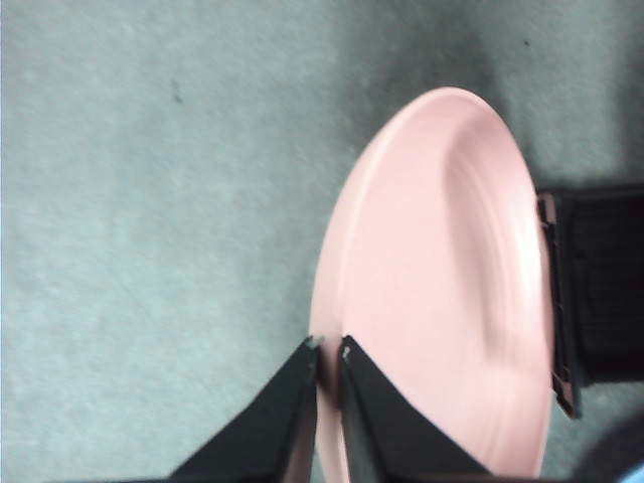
How far from the camera would you say point <557, 407> is?
29.0 cm

How much distance separates the camera from point <323, 141>?
31.0 cm

Find which of point <586, 452> and point <150, 168> lies farther from the camera.
point <150, 168>

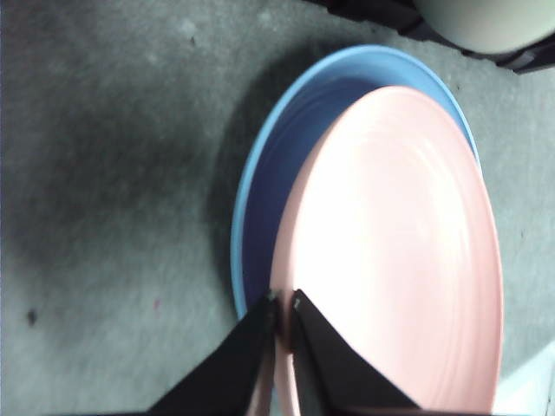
How far from the camera would you say point <78, 209> is?
14.5 cm

How much distance separates the camera from point <55, 189>?
14.0 cm

Find which of point <107, 287> and point <458, 168> lies farther from the camera.
point <458, 168>

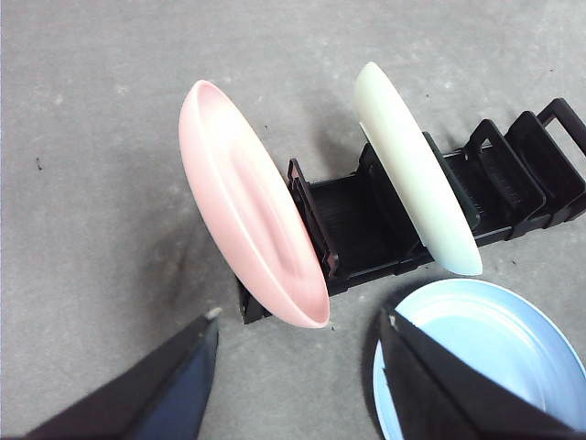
How far from the camera would you say point <110, 391> is?
8.0 cm

How much distance separates the camera from point <362, 390>?
36.1 cm

Find which of point <152, 215> and point <475, 22> lies farther from the camera.
point <475, 22>

